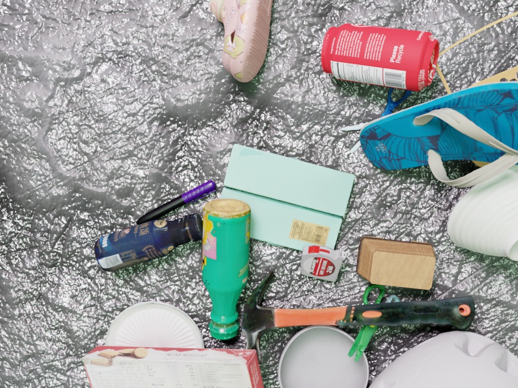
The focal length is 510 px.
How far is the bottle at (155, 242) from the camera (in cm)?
74.8
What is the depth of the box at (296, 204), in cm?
75.3
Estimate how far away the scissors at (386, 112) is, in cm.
73.8
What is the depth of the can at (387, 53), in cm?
67.3
